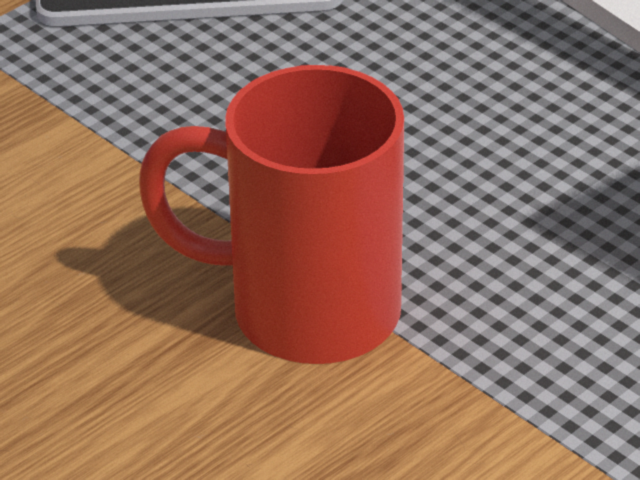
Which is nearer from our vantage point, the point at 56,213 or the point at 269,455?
the point at 269,455

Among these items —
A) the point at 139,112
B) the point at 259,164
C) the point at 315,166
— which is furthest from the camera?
the point at 139,112

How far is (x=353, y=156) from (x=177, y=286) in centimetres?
9.1

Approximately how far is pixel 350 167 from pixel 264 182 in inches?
1.27

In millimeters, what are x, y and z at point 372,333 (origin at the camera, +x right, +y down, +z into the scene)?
(20, 36, 841)

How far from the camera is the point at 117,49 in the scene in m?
1.001

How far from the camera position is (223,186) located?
3.034 feet

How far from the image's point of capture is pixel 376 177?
79.2cm

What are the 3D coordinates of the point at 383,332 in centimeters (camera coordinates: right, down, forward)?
(2.5, 3.6, 84.7)

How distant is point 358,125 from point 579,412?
138 mm

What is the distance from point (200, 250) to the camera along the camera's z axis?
85.4 cm

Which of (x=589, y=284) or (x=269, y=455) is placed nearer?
(x=269, y=455)

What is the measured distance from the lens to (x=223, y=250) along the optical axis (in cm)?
85.3

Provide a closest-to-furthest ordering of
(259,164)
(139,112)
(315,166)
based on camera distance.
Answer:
(259,164), (315,166), (139,112)

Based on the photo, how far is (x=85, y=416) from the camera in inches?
32.36

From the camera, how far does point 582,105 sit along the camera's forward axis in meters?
0.965

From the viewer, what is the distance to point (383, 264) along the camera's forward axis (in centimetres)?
82.4

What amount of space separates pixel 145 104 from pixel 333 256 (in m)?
0.194

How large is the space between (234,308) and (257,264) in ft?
0.169

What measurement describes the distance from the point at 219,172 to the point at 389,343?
0.128 metres

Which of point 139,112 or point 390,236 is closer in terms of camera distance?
point 390,236

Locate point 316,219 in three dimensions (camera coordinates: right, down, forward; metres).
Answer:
(-0.001, -0.007, 0.794)

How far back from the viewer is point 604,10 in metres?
1.003
